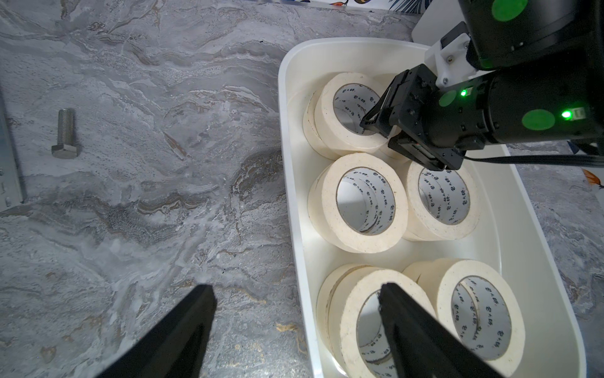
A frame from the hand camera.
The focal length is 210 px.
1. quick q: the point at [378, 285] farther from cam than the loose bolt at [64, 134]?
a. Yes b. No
b
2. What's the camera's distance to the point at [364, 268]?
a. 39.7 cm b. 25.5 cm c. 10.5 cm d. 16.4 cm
b
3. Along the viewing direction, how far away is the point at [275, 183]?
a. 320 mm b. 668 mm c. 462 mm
a
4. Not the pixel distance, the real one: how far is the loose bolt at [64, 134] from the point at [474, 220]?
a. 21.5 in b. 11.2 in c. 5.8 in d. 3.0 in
a
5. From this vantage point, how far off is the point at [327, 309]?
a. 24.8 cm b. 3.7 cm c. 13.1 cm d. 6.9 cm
a
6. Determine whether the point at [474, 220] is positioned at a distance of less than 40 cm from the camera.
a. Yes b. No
a
